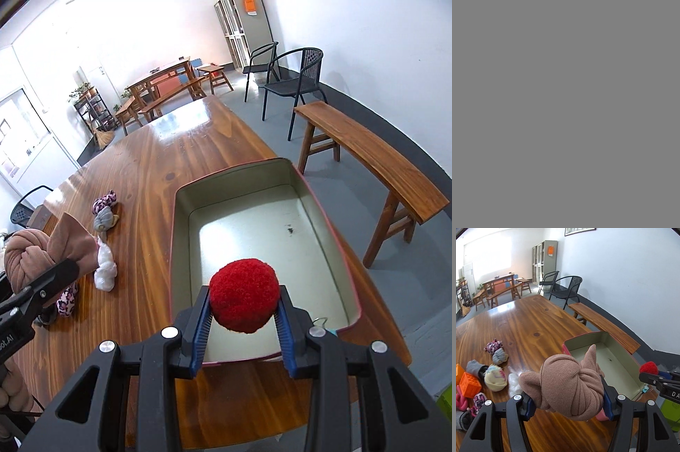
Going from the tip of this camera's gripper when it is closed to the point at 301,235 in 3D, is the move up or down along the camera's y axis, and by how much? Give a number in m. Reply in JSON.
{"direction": "up", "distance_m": 0.032}

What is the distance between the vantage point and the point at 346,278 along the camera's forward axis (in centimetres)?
17.1

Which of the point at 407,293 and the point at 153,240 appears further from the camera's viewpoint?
the point at 407,293

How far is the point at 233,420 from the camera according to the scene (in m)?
0.15

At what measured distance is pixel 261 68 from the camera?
2.09 meters

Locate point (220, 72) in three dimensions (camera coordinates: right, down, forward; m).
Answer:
(-0.133, -2.399, 2.724)

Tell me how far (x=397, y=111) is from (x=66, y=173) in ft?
12.27

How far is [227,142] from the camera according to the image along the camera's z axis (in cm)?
45.4

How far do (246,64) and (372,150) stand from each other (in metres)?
3.34

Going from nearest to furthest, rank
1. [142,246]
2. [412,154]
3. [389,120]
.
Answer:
[142,246]
[412,154]
[389,120]

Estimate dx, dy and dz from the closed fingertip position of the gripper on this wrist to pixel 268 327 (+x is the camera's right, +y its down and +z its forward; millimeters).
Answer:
(33, 66, 81)

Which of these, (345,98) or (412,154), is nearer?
(412,154)

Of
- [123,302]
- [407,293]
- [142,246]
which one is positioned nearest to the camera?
[123,302]

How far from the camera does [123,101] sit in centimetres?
361.0

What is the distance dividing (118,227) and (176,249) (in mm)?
209

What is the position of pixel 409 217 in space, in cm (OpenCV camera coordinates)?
(85.1, -5.2, 72.8)

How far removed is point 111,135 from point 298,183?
4019 millimetres

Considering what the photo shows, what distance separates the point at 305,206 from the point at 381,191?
1.21m

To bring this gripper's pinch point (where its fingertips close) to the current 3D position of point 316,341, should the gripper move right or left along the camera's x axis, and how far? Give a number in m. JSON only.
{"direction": "right", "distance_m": 0.022}

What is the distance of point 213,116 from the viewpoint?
579 millimetres

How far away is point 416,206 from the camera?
50.9 centimetres

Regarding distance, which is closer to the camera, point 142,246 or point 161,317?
point 161,317

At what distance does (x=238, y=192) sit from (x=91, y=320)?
327mm

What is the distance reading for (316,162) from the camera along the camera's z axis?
139.7 centimetres

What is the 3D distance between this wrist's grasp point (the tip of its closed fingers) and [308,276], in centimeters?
13.1

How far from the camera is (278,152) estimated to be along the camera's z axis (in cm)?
157.5

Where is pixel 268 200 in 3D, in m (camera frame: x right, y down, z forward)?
(0.063, -0.039, 0.313)
